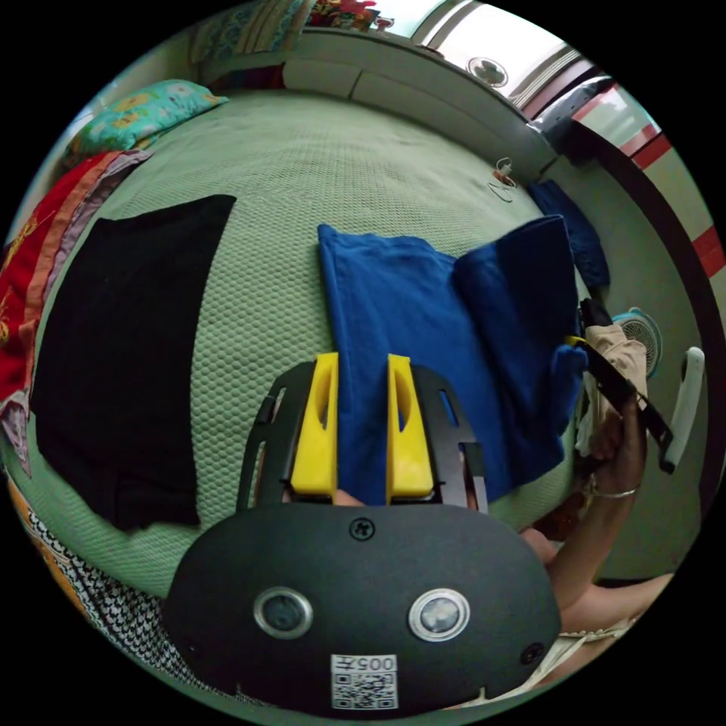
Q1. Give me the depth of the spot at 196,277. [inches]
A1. roughly 6.5 inches

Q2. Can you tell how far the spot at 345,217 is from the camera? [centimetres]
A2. roughly 25.3 centimetres

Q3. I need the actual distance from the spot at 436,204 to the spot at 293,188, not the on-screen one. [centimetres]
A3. roughly 28.9 centimetres

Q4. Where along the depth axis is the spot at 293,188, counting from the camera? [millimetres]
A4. roughly 237 millimetres

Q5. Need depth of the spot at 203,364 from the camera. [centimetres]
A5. roughly 16.1 centimetres

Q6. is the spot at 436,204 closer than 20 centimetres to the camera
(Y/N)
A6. N

